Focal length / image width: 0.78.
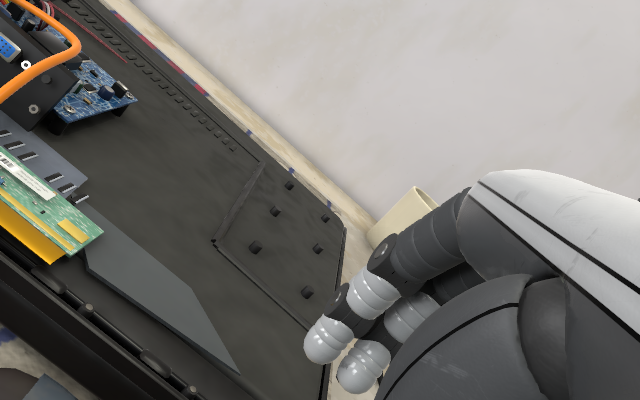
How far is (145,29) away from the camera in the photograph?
67.2 cm

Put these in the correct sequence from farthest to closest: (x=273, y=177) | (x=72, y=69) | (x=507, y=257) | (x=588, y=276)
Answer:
(x=273, y=177)
(x=72, y=69)
(x=507, y=257)
(x=588, y=276)

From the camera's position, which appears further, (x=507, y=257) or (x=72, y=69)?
(x=72, y=69)

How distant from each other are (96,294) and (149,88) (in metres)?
0.26

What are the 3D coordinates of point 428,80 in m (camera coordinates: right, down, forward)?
(0.157, -0.173, 0.732)

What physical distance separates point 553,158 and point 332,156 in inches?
13.08

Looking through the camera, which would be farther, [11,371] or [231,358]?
[231,358]

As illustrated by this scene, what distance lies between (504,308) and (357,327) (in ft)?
0.32

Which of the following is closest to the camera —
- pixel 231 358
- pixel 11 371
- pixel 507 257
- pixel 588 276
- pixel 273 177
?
pixel 588 276

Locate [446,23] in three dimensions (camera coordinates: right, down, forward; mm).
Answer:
(177, -246, 705)

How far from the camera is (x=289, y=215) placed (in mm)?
461

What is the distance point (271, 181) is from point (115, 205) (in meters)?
0.22

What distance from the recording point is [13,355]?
211mm

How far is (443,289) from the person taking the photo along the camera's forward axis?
0.17 m

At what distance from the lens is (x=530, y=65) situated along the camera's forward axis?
28.21 inches

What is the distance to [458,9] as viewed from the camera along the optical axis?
2.289ft

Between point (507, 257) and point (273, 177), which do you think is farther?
point (273, 177)

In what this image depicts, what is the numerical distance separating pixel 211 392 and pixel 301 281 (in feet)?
0.50

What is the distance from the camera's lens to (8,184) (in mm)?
229

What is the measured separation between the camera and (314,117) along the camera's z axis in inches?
29.90

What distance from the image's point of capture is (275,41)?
726 mm

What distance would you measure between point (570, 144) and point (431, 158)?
20.4 centimetres

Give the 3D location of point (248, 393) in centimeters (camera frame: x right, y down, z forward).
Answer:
(-3.6, 9.7, 25.4)
